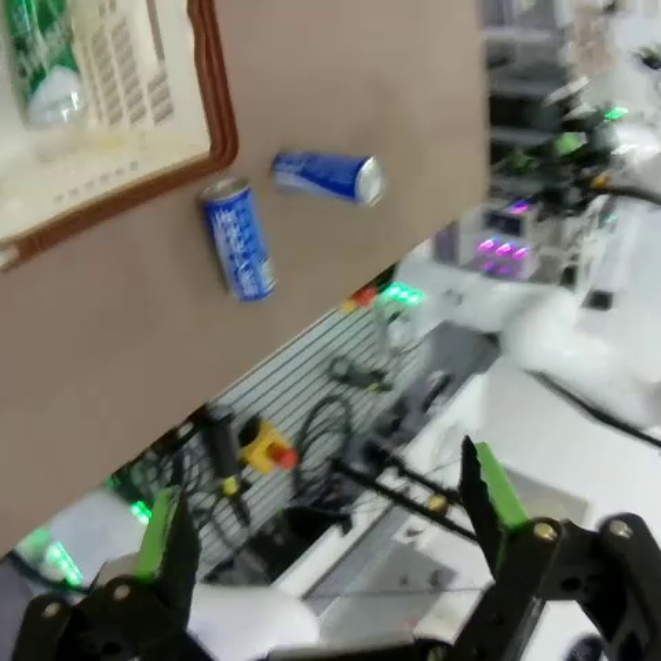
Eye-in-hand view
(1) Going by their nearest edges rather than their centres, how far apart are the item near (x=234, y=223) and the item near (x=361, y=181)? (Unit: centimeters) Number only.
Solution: 4.3
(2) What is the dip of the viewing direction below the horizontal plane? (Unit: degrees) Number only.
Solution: 35
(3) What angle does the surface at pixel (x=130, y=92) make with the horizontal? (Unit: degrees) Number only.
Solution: 88
